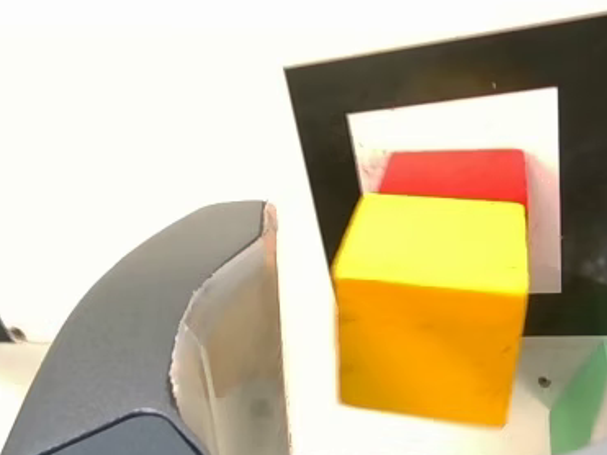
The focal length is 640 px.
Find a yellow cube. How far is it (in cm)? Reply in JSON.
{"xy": [431, 270], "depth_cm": 13.8}
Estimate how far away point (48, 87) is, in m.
0.232
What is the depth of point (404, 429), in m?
0.269
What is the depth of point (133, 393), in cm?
7.6
